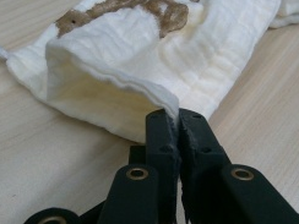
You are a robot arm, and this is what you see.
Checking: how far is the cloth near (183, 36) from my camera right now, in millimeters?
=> 158 millimeters.
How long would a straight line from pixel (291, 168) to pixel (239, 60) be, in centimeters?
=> 6.7 centimeters.
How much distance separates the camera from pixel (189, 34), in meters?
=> 0.159 meters.
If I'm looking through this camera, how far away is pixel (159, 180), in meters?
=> 0.075 meters.
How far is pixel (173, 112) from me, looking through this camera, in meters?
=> 0.099 meters.
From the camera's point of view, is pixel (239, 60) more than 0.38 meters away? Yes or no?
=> No.
